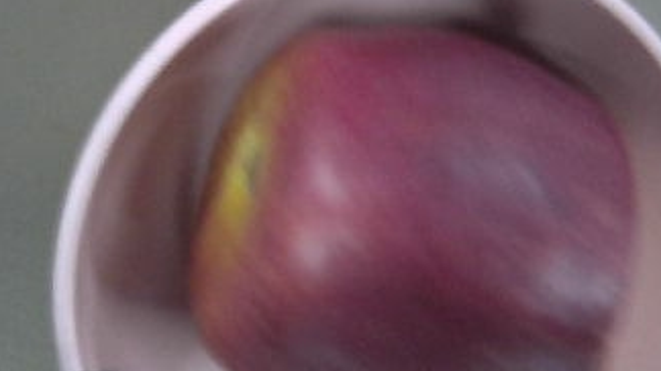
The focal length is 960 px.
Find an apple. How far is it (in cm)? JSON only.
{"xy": [409, 261], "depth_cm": 14.9}
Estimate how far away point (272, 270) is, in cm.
14.9
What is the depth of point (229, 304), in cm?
15.4
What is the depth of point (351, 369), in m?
0.15
